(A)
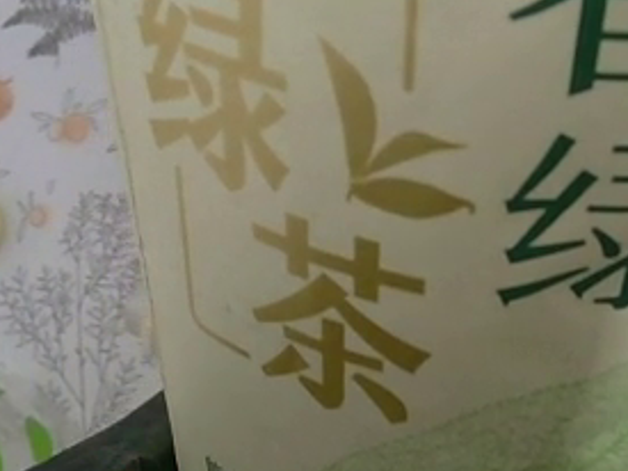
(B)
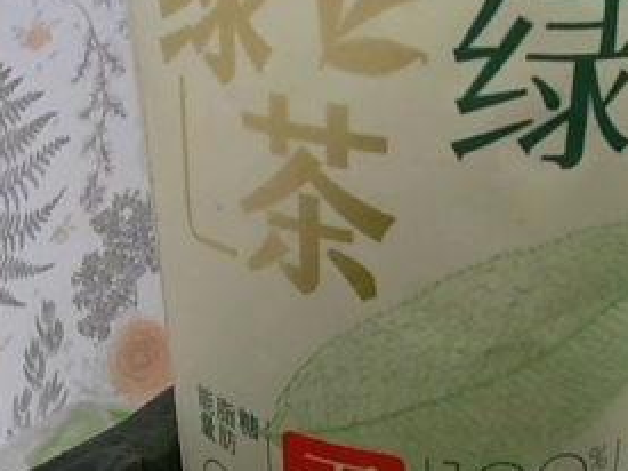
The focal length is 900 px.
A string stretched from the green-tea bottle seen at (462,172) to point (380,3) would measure 1.4 centimeters.
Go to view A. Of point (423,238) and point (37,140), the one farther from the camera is point (37,140).
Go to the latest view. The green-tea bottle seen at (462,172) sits 6.8 centimeters from the camera.
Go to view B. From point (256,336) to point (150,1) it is 3.0 centimeters.
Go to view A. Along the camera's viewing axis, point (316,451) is 7.5 centimeters out.
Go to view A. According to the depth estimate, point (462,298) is 6.4 centimeters from the camera.
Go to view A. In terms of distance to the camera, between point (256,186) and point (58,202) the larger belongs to point (58,202).
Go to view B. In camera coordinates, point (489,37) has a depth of 6.4 centimeters.
